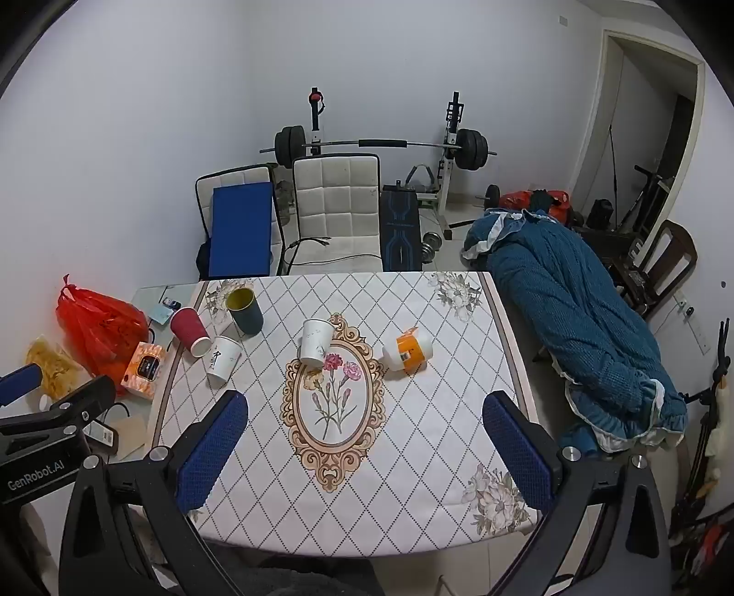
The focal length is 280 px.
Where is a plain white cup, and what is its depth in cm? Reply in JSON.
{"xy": [315, 341], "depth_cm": 57.7}
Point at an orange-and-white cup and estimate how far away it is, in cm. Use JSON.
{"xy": [408, 350], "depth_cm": 55.3}
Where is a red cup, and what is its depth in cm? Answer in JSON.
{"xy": [189, 331], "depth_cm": 58.3}
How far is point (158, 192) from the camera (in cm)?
82.9
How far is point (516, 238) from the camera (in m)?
1.532
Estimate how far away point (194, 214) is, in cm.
113.7
